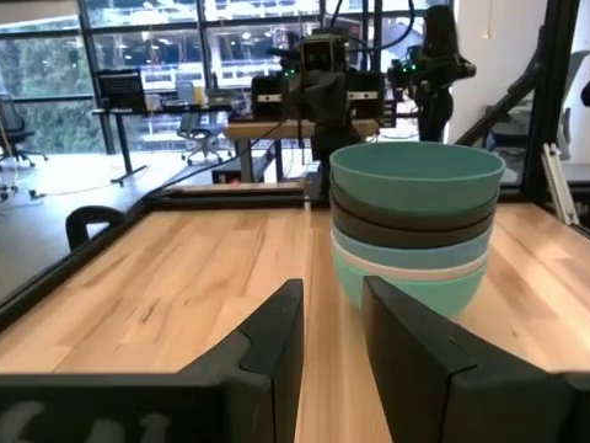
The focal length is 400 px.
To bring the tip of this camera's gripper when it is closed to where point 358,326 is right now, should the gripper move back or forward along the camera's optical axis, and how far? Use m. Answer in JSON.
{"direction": "forward", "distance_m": 0.294}

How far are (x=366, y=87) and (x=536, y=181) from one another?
0.394 meters

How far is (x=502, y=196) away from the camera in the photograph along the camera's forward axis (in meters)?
0.741

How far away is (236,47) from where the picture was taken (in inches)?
171.85

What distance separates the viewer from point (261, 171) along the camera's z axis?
2747mm

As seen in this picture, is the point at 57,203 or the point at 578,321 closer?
the point at 578,321

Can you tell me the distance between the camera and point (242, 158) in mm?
2069

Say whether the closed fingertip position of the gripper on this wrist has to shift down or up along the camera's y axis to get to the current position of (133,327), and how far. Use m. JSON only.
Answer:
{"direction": "down", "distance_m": 0.092}

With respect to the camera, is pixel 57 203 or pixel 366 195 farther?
pixel 57 203

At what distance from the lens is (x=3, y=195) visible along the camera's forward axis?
395.2 cm

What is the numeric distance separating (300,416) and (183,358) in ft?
0.424

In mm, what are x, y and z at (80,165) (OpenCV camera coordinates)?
(-2688, -700, 4963)

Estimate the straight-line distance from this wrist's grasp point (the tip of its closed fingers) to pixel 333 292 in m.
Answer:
0.366

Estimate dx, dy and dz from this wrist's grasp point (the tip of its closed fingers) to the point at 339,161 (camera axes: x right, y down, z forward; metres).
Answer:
(0.033, -0.077, 0.272)

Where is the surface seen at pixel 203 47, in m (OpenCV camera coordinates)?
(-1.004, -1.904, 4.361)

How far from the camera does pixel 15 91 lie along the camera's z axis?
15.326 feet

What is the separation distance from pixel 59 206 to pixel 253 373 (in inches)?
169.62

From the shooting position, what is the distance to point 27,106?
188.05 inches

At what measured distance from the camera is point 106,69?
411.6 cm

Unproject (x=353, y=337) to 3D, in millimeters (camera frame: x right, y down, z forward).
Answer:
(57, 113, 386)

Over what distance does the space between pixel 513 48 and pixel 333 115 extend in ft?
14.428

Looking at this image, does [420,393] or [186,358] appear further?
[186,358]

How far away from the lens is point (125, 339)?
400mm

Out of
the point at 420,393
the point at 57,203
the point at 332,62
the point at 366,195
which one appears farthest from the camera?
the point at 57,203

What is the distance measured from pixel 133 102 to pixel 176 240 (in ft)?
13.327

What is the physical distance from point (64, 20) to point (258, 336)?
5455 millimetres

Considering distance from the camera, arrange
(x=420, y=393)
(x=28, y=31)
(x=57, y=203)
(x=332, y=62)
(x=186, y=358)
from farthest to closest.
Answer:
(x=28, y=31)
(x=57, y=203)
(x=332, y=62)
(x=186, y=358)
(x=420, y=393)
